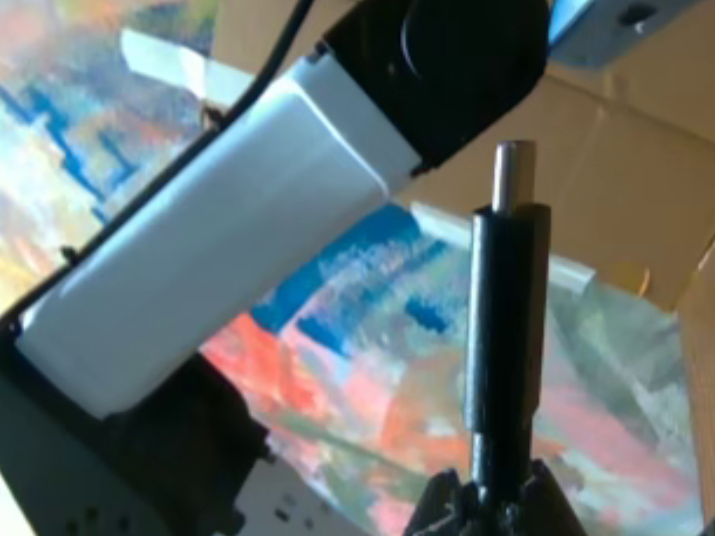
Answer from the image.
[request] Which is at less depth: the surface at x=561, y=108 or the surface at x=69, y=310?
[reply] The surface at x=69, y=310.
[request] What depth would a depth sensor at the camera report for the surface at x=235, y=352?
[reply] Estimated at 45.6 in.
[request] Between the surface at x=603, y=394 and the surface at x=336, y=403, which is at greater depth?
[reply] The surface at x=336, y=403, it's more distant.
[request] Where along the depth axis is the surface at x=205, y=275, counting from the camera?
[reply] Roughly 11.4 in.
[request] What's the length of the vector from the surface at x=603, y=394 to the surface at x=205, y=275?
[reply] 32.7 in or so.
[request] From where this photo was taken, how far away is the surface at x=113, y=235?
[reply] The depth is 11.8 in.
